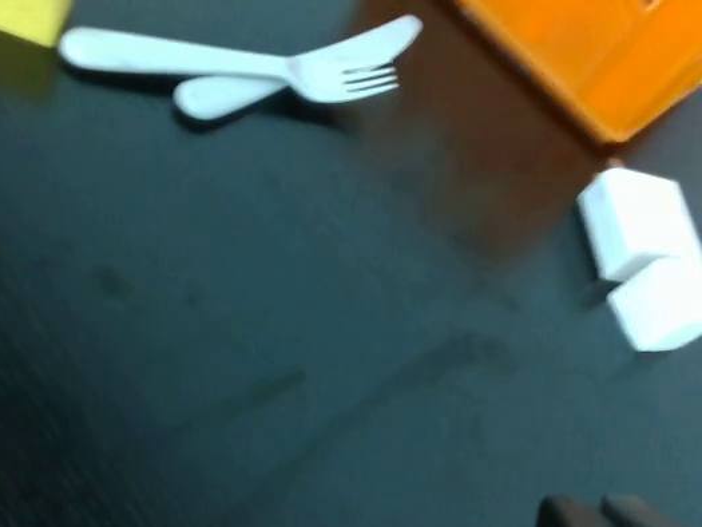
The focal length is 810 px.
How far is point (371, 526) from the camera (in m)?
0.307
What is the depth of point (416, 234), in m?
0.391
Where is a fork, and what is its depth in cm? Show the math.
Pixel: (317, 79)
Endpoints: (59, 47), (395, 87)
Size in pixels = √((395 - 59)² + (87 - 47)²) = 338 px
True size ≈ 17.6 cm
Distance = focal length · true size / size in pixels = 810 · 17.6 / 338 = 42.2 cm
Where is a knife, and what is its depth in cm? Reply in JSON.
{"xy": [210, 96], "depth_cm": 38.4}
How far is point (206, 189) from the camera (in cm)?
36.1
